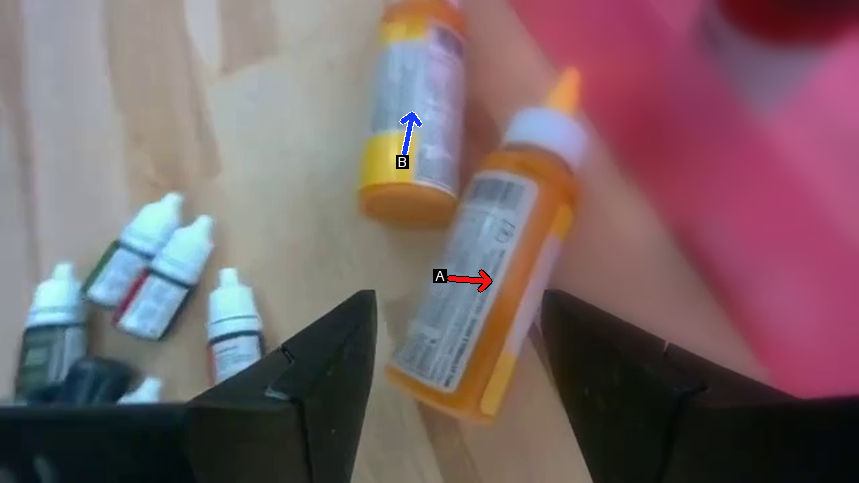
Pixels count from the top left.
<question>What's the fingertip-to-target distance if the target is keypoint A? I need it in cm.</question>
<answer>1.3 cm.</answer>
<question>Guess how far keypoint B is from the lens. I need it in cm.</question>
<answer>14.0 cm.</answer>
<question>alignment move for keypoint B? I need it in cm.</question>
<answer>Left 1.5 cm, then up 4.4 cm.</answer>
